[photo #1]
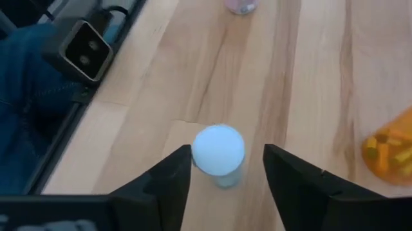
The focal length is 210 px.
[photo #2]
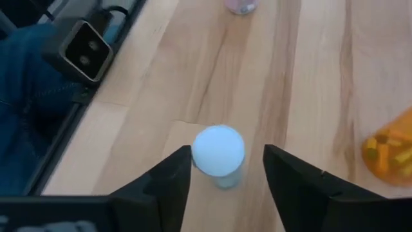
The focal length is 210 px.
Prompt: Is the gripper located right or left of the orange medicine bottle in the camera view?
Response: left

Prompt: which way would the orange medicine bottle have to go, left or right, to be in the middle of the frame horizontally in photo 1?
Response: left

